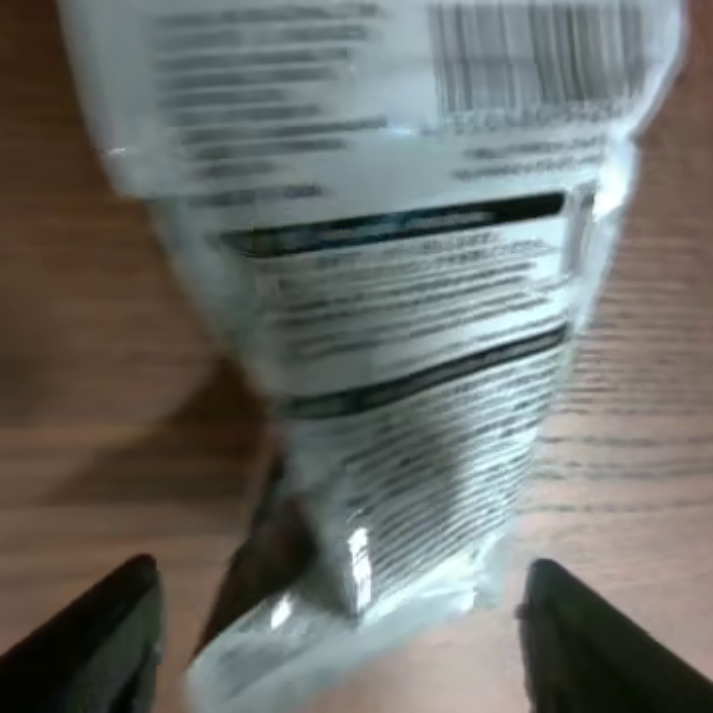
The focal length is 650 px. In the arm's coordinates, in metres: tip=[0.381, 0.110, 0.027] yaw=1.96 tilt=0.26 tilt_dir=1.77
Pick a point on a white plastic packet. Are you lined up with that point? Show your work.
White plastic packet: at (375, 149)
Spot straight below the gripper: (332, 567)
Offset right in the picture ≈ 0.007 m
Offset up in the picture ≈ 0.061 m
Picture right, in the arm's axes = (cos(yaw), sin(yaw)) = (cos(1.96), sin(1.96)) = (-0.379, 0.925)
Picture up, in the arm's axes = (-sin(yaw), cos(yaw)) = (-0.925, -0.379)
Move = offset right · picture right + offset up · picture up = 0.007 · (-0.379, 0.925) + 0.061 · (-0.925, -0.379) = (-0.059, -0.017) m
New position = tip + move = (0.381, 0.110) + (-0.059, -0.017) = (0.322, 0.093) m
Length of the move = √((-0.059)² + (-0.017)²) = 0.061 m
Lined up (within 0.02 m)? 0.061 ≥ 0.02, so no
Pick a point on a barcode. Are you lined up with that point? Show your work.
Barcode: at (529, 56)
Spot straight below the gripper: (332, 567)
Offset right in the picture ≈ 0.028 m
Offset up in the picture ≈ 0.071 m
Picture right, in the arm's axes = (cos(yaw), sin(yaw)) = (cos(1.96), sin(1.96)) = (-0.379, 0.925)
Picture up, in the arm's axes = (-sin(yaw), cos(yaw)) = (-0.925, -0.379)
Move = offset right · picture right + offset up · picture up = 0.028 · (-0.379, 0.925) + 0.071 · (-0.925, -0.379) = (-0.076, -0.001) m
New position = tip + move = (0.381, 0.110) + (-0.076, -0.001) = (0.305, 0.109) m
Length of the move = √((-0.076)² + (-0.001)²) = 0.076 m
Lined up (within 0.02 m)? 0.076 ≥ 0.02, so no
